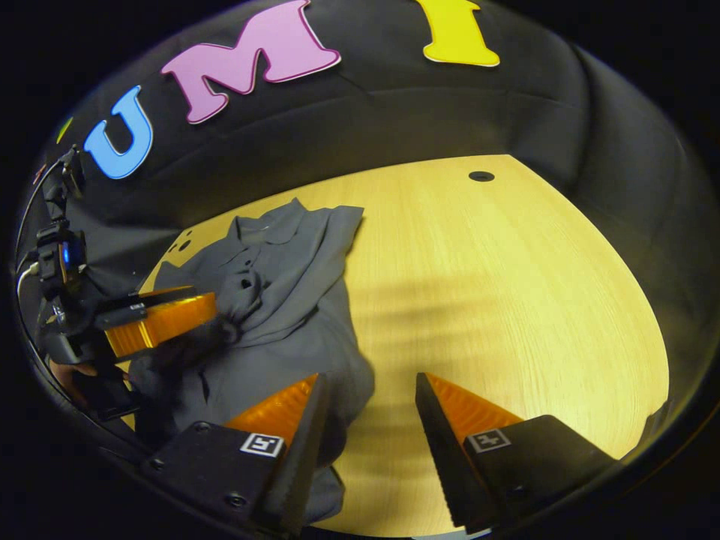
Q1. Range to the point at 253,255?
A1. 43 centimeters

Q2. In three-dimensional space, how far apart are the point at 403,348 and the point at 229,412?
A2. 21 centimeters

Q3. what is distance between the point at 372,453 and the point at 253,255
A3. 41 centimeters

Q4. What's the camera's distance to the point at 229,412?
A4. 19 centimeters

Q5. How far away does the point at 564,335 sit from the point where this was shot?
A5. 17 centimeters

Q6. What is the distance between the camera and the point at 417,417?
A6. 17 centimeters

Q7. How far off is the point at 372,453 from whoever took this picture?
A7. 15 centimeters

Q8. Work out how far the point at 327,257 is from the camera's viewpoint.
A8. 32 centimeters

